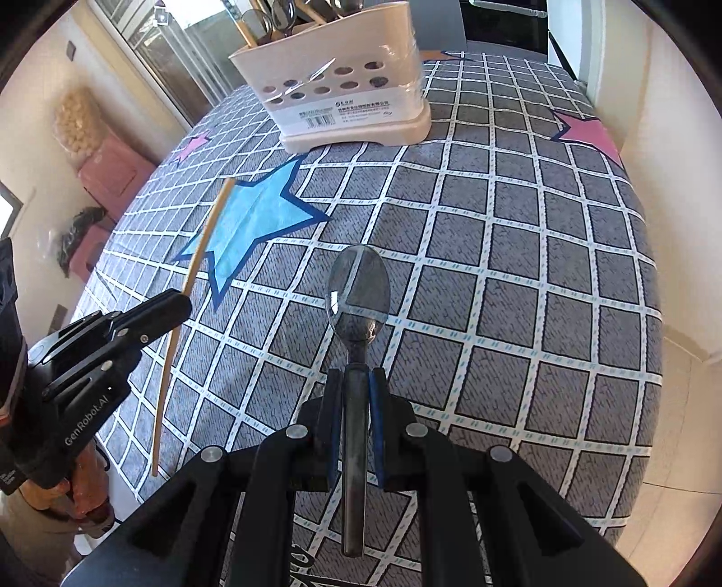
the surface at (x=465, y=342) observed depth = 14 cm
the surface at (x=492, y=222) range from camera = 16 cm
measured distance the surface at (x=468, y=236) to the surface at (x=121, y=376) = 21 cm
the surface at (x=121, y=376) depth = 9 cm
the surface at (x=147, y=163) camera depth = 103 cm
